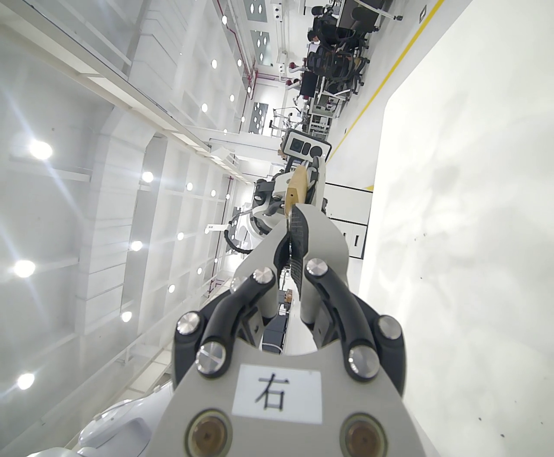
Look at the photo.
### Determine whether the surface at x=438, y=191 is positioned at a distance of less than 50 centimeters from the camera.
yes

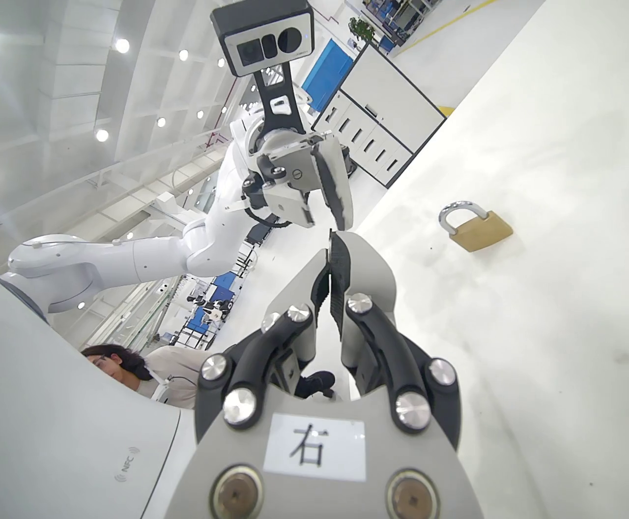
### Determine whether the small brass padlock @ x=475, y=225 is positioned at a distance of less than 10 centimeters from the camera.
no

